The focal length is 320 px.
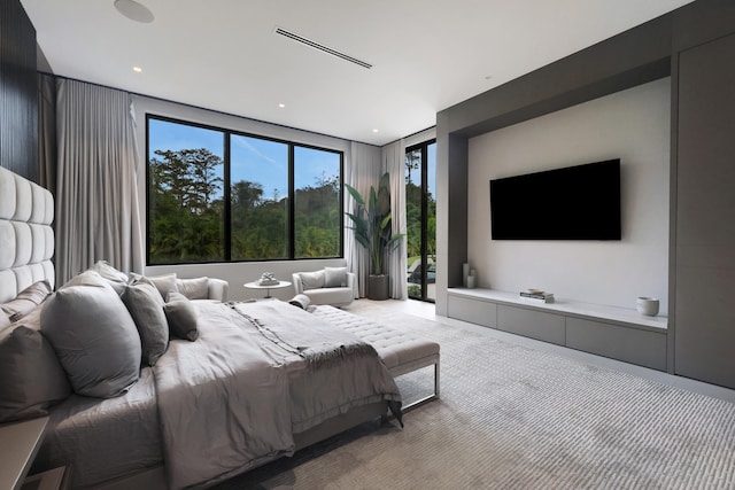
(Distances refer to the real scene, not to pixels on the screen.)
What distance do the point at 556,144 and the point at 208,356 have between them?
4.29 meters

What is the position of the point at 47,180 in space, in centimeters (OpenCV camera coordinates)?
(-367, -74, 366)

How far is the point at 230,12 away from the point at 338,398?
3.10 m

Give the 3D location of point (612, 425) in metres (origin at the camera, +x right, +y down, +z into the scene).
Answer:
(1.55, 1.14, 2.02)

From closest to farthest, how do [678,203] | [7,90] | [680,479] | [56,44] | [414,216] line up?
1. [680,479]
2. [7,90]
3. [678,203]
4. [56,44]
5. [414,216]

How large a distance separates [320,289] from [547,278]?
324cm

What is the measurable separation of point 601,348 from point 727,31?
8.89ft

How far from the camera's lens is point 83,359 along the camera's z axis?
51.1 inches

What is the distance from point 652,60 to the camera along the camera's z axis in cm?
275

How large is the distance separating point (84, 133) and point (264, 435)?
172 inches

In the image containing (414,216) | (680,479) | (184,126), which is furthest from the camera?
(414,216)

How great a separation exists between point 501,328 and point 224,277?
157 inches

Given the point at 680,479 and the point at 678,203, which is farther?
the point at 678,203

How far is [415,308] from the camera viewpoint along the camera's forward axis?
5.35m

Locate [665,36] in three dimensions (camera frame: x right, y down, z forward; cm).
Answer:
(250, -176, 268)

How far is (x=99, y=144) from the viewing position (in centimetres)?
394

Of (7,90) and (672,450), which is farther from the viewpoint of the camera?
(7,90)

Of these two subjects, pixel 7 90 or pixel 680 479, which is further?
pixel 7 90

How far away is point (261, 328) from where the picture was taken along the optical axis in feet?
7.34

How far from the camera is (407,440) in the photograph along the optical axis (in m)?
1.88

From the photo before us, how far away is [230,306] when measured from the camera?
2924 millimetres

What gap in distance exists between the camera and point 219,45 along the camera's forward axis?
3.12m

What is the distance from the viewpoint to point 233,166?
5086mm
